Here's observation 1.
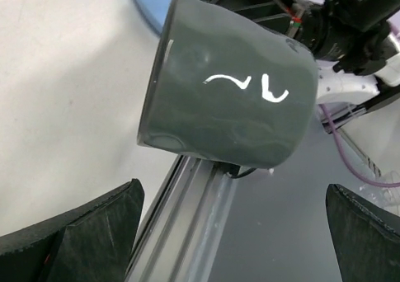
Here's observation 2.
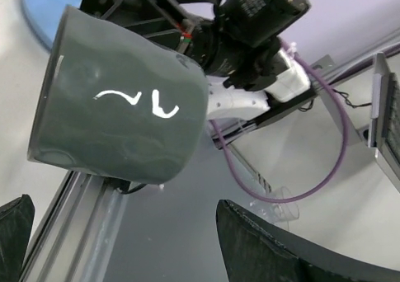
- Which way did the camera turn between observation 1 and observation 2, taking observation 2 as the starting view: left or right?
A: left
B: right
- A
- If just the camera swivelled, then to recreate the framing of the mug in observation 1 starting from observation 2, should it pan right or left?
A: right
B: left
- B
